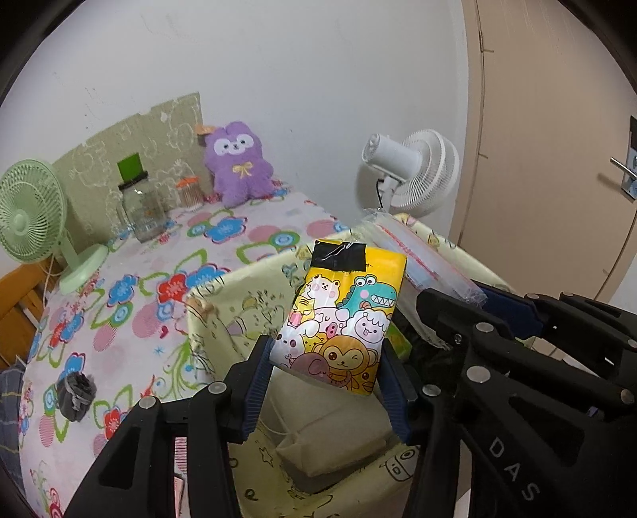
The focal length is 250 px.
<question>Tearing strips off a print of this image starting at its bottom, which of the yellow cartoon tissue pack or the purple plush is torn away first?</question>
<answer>the yellow cartoon tissue pack</answer>
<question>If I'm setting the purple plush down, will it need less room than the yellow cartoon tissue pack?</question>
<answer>no</answer>
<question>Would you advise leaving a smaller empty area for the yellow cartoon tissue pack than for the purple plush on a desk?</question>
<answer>yes</answer>
